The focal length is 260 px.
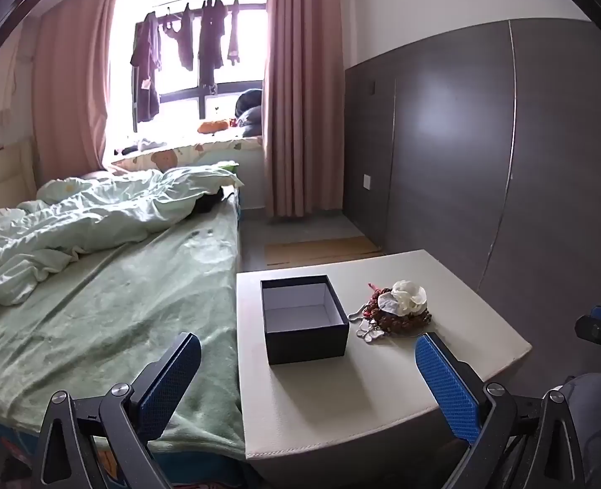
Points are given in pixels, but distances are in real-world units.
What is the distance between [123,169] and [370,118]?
1.72m

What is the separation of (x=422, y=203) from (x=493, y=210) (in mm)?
410

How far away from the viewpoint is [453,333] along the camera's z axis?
32.8cm

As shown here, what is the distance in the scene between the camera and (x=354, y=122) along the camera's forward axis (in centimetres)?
160.6

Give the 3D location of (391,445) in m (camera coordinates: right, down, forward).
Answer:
(0.115, 0.251, 0.235)

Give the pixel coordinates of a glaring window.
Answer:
(196,52)

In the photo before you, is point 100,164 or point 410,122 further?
point 100,164

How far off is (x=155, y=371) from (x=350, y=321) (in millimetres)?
340

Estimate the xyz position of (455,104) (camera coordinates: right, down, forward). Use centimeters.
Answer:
(57.1, -53.3, 72.5)

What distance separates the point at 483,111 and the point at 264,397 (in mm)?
965

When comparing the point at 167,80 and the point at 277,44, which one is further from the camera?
the point at 167,80

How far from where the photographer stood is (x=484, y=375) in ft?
0.80

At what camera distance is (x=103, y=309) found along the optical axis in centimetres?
37.6

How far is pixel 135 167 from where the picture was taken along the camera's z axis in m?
1.57

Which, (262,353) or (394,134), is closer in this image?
(262,353)

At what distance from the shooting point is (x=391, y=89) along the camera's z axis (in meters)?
1.11

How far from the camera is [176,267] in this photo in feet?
1.72

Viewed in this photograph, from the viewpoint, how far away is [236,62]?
1882 millimetres

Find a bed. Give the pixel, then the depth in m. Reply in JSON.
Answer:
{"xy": [108, 286], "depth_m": 0.444}
